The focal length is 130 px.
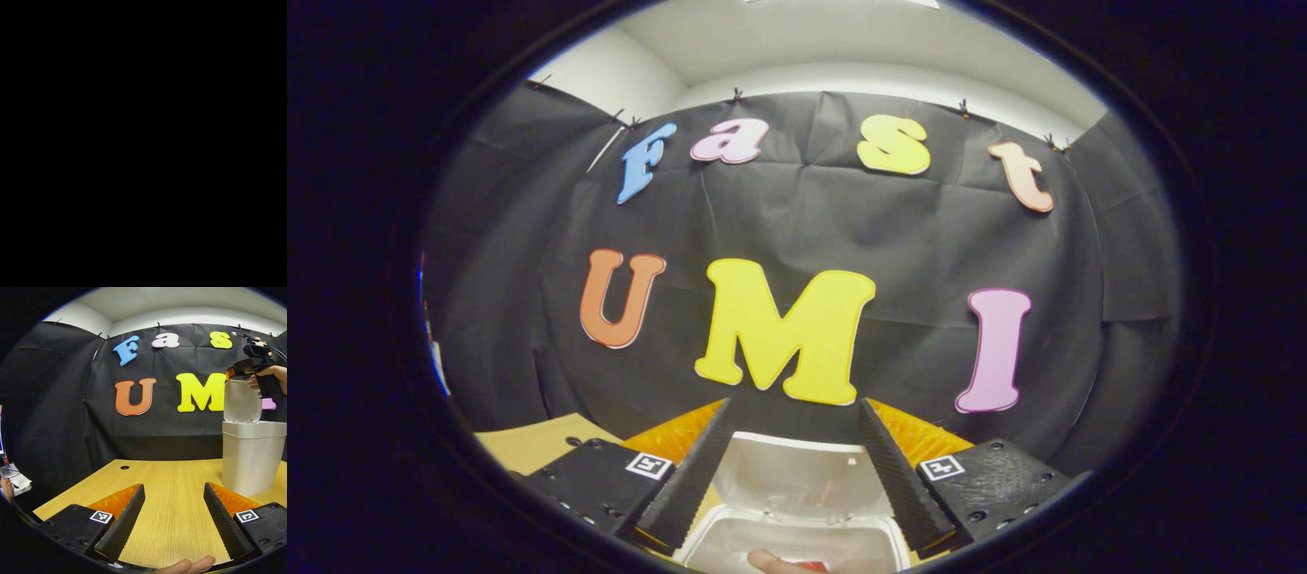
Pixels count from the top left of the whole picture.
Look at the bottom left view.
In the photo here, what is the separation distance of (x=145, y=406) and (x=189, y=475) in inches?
20.95

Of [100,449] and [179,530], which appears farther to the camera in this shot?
[100,449]

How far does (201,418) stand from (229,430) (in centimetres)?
40.5

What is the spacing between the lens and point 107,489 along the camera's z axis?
41.0 centimetres

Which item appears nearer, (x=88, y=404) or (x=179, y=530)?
(x=179, y=530)

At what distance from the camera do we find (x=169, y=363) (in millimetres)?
756

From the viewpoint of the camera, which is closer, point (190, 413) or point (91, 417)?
point (190, 413)

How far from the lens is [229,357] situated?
0.645 meters

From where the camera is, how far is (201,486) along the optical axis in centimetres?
38.2

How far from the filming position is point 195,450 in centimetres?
71.0

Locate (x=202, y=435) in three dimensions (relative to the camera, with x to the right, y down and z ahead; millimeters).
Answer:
(348, 36, 694)

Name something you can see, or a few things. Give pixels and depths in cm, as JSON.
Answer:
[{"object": "wooden table", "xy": [170, 522], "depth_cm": 22.4}, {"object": "white desktop bin", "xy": [252, 462], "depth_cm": 22.6}]

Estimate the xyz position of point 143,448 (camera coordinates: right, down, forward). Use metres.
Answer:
(-0.006, 0.127, 0.805)

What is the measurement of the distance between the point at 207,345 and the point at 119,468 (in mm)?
1127

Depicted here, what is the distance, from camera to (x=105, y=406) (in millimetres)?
862

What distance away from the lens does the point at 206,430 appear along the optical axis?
2.289 ft

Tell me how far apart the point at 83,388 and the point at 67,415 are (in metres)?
0.257

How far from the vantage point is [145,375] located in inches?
31.72
